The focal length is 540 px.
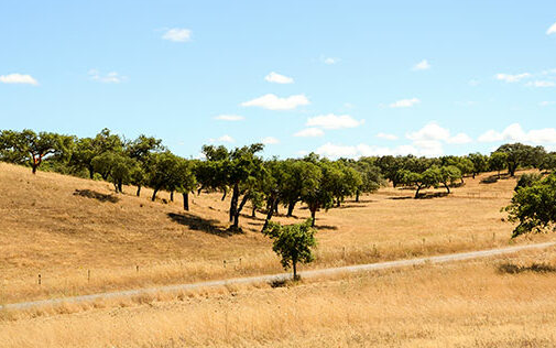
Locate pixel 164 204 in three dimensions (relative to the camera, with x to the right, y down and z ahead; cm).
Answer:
(-1574, 438, 7601)

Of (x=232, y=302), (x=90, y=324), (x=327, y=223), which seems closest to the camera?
(x=90, y=324)

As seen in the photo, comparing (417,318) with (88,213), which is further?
(88,213)

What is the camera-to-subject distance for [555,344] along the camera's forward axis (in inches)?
368

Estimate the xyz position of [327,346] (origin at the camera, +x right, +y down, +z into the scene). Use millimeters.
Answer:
(997, 3451, 10698)

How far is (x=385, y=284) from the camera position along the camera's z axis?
26.5 meters

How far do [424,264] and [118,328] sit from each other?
23040 mm

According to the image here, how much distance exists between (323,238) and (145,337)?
4998 centimetres

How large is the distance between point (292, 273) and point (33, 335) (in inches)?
902

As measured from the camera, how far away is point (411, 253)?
147 ft

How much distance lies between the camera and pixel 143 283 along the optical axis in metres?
34.8

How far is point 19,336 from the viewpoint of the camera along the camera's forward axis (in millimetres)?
17454

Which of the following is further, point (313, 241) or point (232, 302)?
point (313, 241)

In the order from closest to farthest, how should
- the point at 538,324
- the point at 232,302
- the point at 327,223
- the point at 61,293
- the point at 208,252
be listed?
the point at 538,324 → the point at 232,302 → the point at 61,293 → the point at 208,252 → the point at 327,223

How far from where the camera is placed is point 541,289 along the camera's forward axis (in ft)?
70.2

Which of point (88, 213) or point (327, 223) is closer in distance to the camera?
point (88, 213)

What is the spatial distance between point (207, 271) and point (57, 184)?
158 ft

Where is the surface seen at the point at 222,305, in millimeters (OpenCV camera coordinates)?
(-2161, 5259, 21458)

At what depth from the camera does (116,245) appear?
54999mm

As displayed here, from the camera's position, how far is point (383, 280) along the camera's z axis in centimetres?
2825

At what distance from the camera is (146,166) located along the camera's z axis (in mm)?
79077

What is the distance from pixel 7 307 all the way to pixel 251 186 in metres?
44.7

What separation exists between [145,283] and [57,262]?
659 inches
